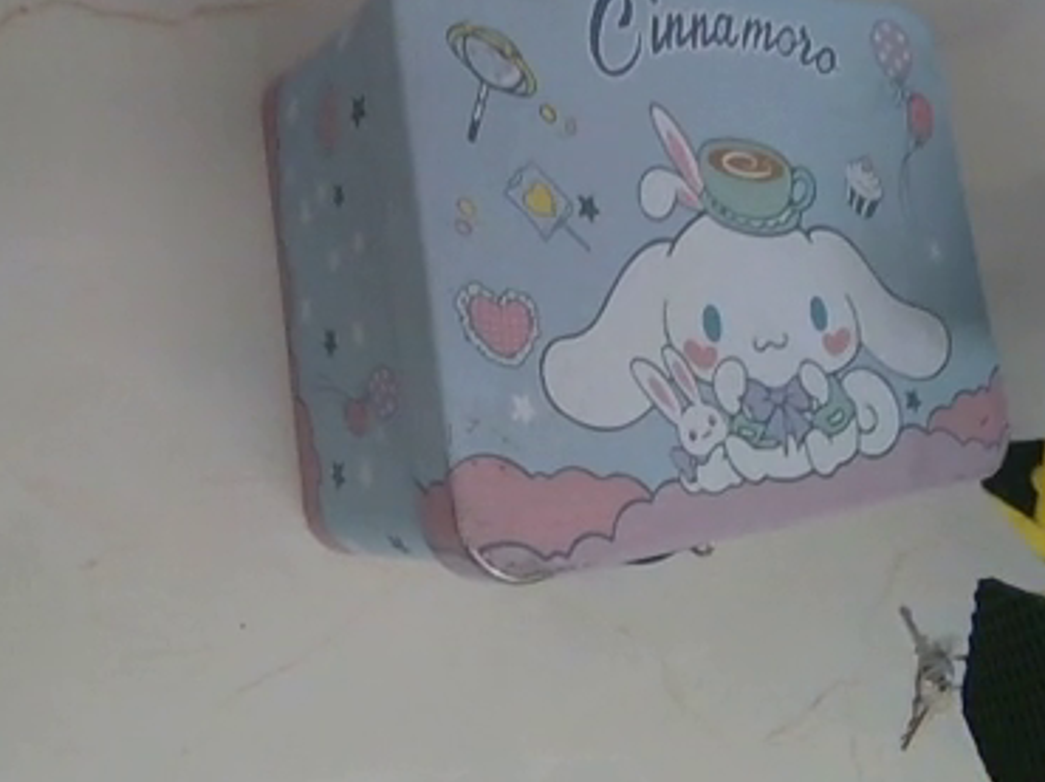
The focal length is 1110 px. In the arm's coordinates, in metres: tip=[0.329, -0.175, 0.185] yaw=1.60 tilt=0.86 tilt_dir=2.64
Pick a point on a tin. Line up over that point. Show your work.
Tin: at (617, 272)
Going straight down, the gripper lands at: (9, 588)
Offset right in the image ≈ 0.105 m
Offset up in the image ≈ 0.064 m
Image right, in the arm's axes = (cos(yaw), sin(yaw)) = (cos(1.60), sin(1.60)) = (-0.029, 1.000)
Image up, in the arm's axes = (-sin(yaw), cos(yaw)) = (-1.000, -0.029)
Move = offset right × image right + offset up × image up = 0.105 × (-0.029, 1.000) + 0.064 × (-1.000, -0.029) = (-0.067, 0.103) m
Target = tip + move = (0.329, -0.175) + (-0.067, 0.103) = (0.262, -0.072) m
Length of the move = √((-0.067)² + 0.103²) = 0.123 m
Already lined up (within 0.02 m)? 0.123 ≥ 0.02, so no
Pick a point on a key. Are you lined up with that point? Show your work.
Key: at (924, 667)
Going straight down, the gripper lands at: (9, 588)
Offset right in the image ≈ 0.292 m
Offset up in the image ≈ -0.035 m
Image right, in the arm's axes = (cos(yaw), sin(yaw)) = (cos(1.60), sin(1.60)) = (-0.029, 1.000)
Image up, in the arm's axes = (-sin(yaw), cos(yaw)) = (-1.000, -0.029)
Move = offset right × image right + offset up × image up = 0.292 × (-0.029, 1.000) + (-0.035) × (-1.000, -0.029) = (0.027, 0.293) m
Target = tip + move = (0.329, -0.175) + (0.027, 0.293) = (0.356, 0.118) m
Length of the move = √(0.027² + 0.293²) = 0.294 m
Lined up (within 0.02 m)? 0.294 ≥ 0.02, so no
